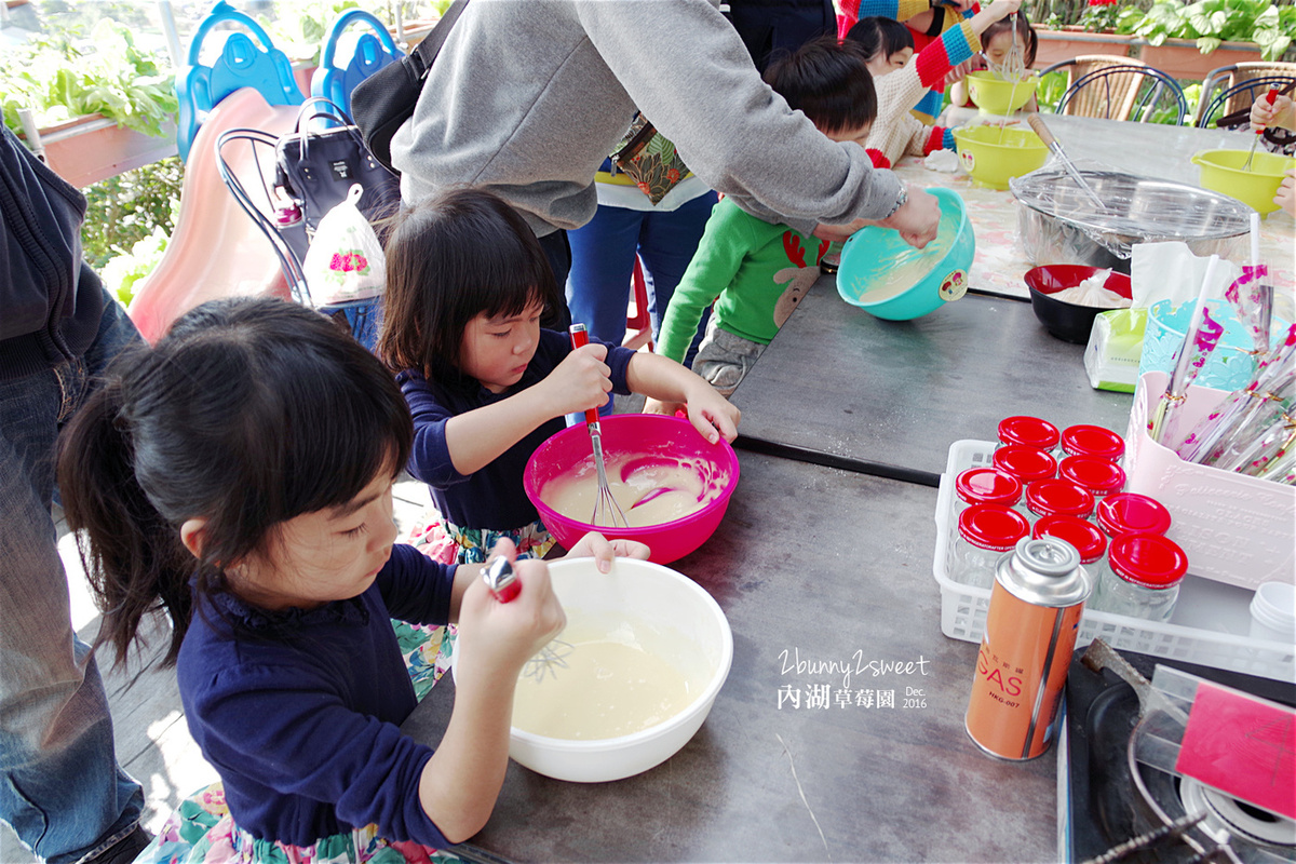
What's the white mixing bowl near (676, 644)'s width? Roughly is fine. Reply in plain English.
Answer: The real-world width of the white mixing bowl near (676, 644) is close to 8 inches.
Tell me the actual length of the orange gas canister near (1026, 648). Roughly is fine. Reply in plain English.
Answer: Judging from the image, the orange gas canister near (1026, 648) is about 7 inches long.
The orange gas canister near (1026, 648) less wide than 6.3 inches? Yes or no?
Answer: Yes.
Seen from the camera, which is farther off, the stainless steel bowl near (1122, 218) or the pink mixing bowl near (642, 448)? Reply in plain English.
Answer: Out of the stainless steel bowl near (1122, 218) and the pink mixing bowl near (642, 448), the one further from the camera is the stainless steel bowl.
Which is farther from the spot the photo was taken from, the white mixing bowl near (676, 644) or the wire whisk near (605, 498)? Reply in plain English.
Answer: Seen from the camera, of the white mixing bowl near (676, 644) and the wire whisk near (605, 498) the further one is the wire whisk.
